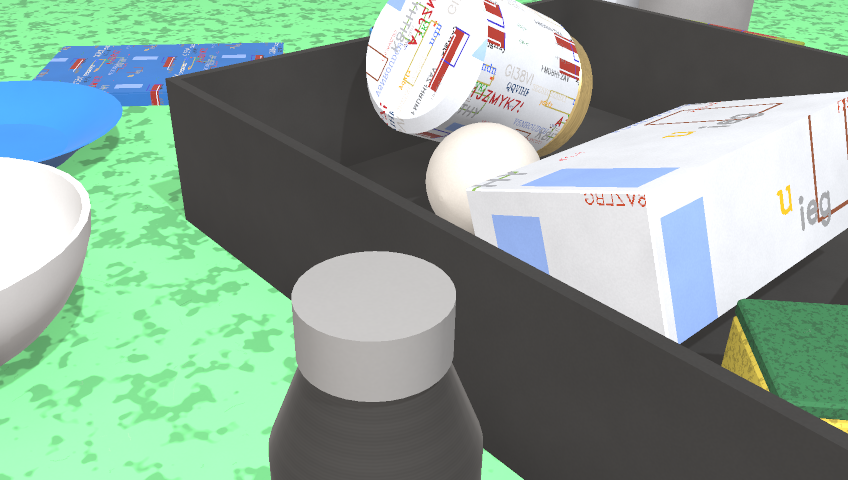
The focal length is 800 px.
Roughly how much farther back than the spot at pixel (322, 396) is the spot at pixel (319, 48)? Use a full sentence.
Subtracting the depth of the spot at pixel (322, 396) from that of the spot at pixel (319, 48) gives 28.0 centimetres.

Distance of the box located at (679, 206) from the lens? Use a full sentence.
As far as I can tell, the box located at (679, 206) is 26.7 centimetres from the camera.

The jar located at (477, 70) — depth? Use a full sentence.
The jar located at (477, 70) has a depth from the camera of 36.7 centimetres.

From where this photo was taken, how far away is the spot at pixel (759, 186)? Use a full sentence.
The camera's distance to the spot at pixel (759, 186) comes out to 29.9 centimetres.

